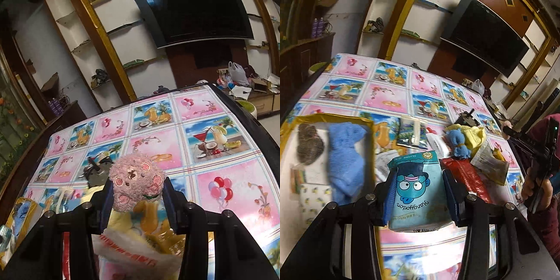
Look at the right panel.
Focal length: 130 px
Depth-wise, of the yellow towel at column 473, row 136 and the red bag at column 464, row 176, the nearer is the red bag.
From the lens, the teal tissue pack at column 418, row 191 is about 3.8 in away.
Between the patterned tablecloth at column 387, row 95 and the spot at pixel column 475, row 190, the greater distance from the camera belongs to the patterned tablecloth at column 387, row 95.
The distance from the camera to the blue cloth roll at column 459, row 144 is 11.7 in.
